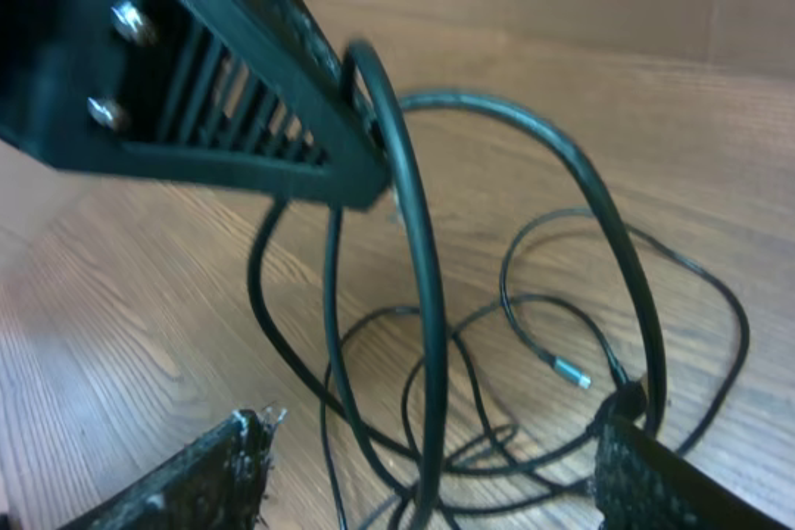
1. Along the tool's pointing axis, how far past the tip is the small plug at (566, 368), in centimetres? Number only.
21.0
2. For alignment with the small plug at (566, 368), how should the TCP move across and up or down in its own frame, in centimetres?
right: 9.0, then down: 14.1
